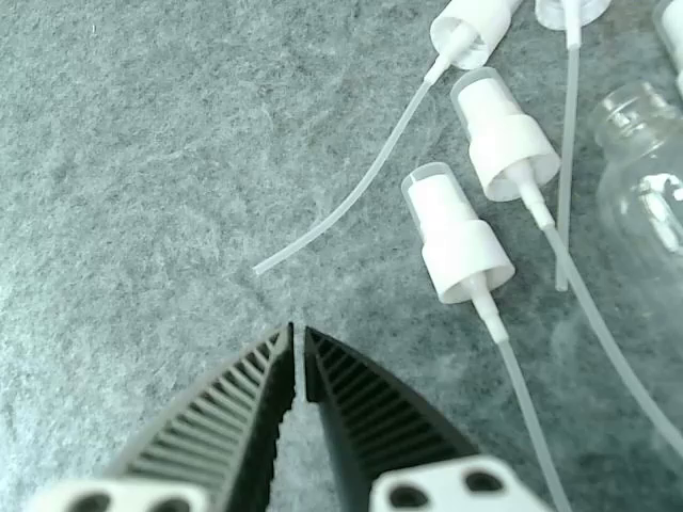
Relative to the camera, the spot at pixel (x=628, y=495) sits at a depth of 0.121 m.
From the lens, the spot at pixel (x=613, y=188) is about 0.145 m away.
The estimated depth of the spot at pixel (x=157, y=493) from the camera is 0.072 m.
The estimated distance from the spot at pixel (x=352, y=302) to the spot at pixel (x=663, y=447) is 0.093 m.
